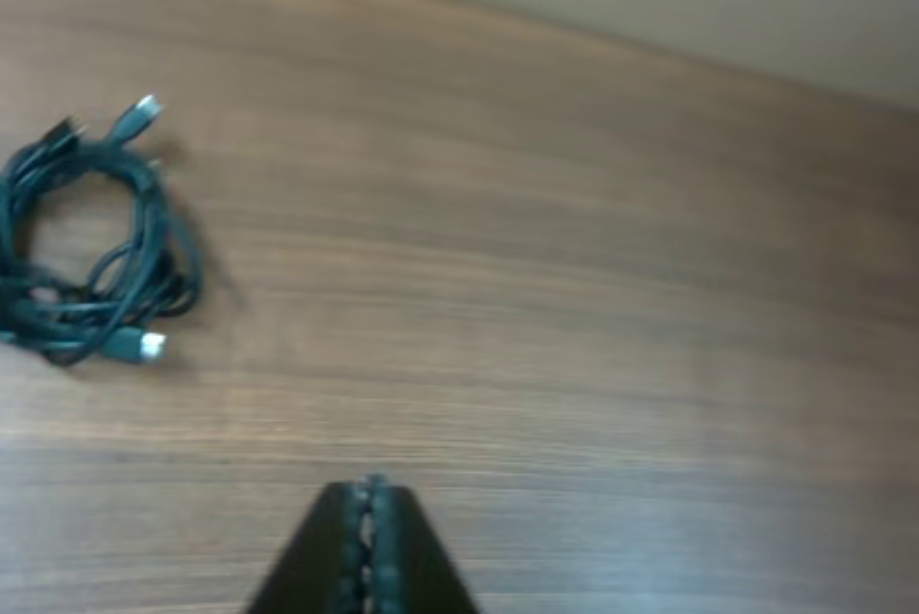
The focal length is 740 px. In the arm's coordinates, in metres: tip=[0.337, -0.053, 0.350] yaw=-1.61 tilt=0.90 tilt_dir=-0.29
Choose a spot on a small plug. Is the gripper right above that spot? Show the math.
Small plug: at (136, 118)
Where the gripper would land: (178, 556)
Error right in the image ≈ -0.056 m
Error up in the image ≈ 0.248 m
Image right, in the arm's axes = (cos(yaw), sin(yaw)) = (cos(-1.61), sin(-1.61)) = (-0.039, -0.999)
Image up, in the arm's axes = (-sin(yaw), cos(yaw)) = (0.999, -0.039)
Move = error right * image right + error up * image up = -0.056 * (-0.039, -0.999) + 0.248 * (0.999, -0.039) = (0.250, 0.046) m
Target = tip + move = (0.337, -0.053) + (0.250, 0.046) = (0.587, -0.007) m
Length of the move = sqrt(0.250^2 + 0.046^2) = 0.254 m
Lined up (within 0.02 m)? 0.254 >= 0.02, so no
